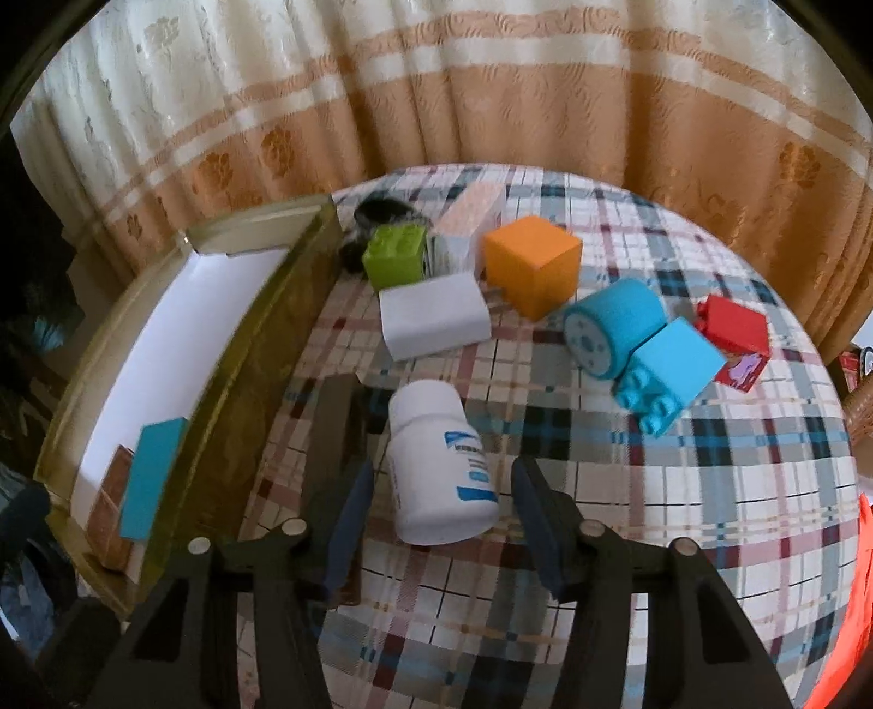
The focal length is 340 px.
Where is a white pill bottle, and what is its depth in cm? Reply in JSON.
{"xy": [442, 469], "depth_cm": 10.0}
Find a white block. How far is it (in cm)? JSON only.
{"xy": [434, 322], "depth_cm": 15.8}
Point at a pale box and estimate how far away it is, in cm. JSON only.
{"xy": [472, 218], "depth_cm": 17.3}
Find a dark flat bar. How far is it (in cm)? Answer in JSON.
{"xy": [333, 431], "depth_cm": 12.8}
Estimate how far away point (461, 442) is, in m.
0.109
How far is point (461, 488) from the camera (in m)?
0.097
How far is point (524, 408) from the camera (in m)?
0.146
